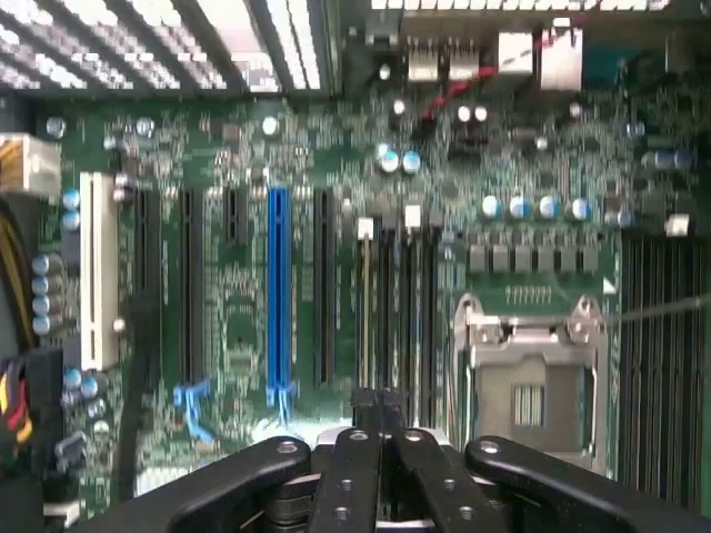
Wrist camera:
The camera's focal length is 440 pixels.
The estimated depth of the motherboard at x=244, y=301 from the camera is 21 centimeters.
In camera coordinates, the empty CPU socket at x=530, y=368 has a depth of 20 centimeters.
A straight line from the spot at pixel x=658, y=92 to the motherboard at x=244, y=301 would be 22 centimeters long.
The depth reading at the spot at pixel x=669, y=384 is 20 centimeters.
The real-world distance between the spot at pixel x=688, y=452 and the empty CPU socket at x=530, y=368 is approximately 9 centimeters.
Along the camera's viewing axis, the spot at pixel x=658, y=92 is 21 centimeters out.
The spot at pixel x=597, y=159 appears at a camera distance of 20 centimeters.
